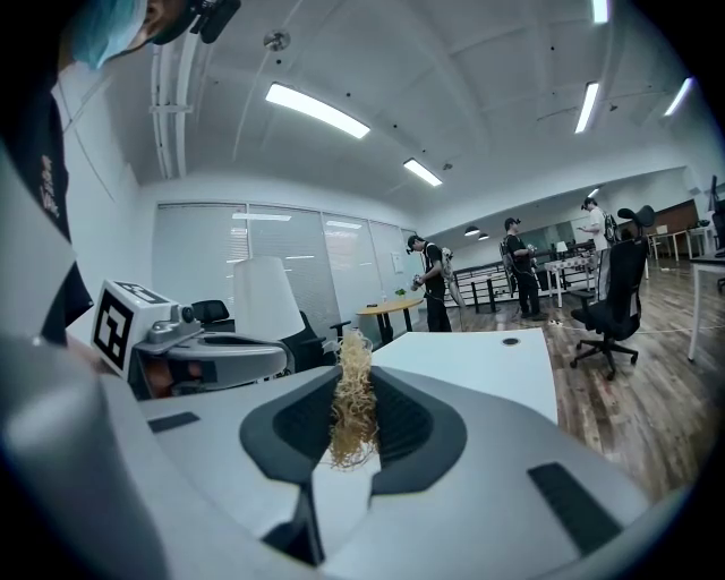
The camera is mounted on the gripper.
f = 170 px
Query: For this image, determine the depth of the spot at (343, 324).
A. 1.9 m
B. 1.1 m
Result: A. 1.9 m
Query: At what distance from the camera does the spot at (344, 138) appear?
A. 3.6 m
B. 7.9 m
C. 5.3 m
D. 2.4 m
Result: D. 2.4 m
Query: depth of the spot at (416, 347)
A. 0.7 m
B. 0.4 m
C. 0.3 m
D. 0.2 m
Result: A. 0.7 m
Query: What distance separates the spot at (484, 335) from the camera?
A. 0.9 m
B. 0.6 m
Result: B. 0.6 m
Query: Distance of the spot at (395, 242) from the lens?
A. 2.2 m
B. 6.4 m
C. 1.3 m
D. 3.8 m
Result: D. 3.8 m
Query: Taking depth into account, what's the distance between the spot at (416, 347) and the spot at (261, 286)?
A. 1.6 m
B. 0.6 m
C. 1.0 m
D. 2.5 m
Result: B. 0.6 m
